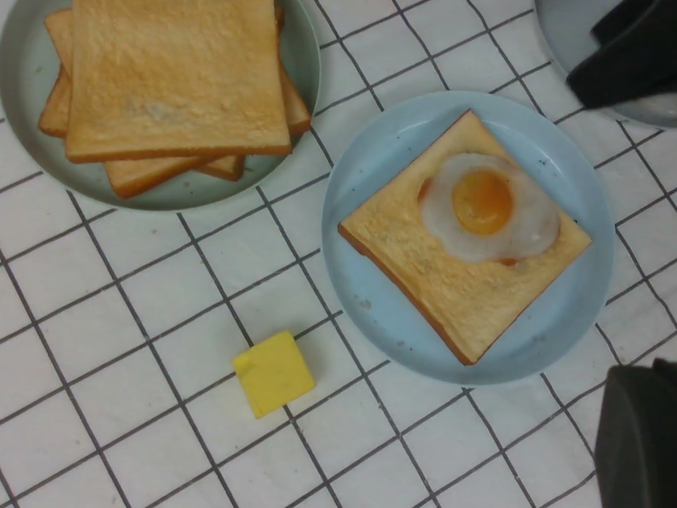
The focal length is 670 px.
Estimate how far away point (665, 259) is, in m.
0.455
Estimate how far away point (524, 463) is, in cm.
40.8
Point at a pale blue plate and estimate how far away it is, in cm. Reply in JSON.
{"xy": [385, 155], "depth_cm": 43.9}
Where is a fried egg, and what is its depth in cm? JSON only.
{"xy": [485, 209], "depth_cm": 41.8}
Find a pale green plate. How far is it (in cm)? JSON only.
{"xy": [26, 104], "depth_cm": 40.6}
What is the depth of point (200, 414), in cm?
38.5
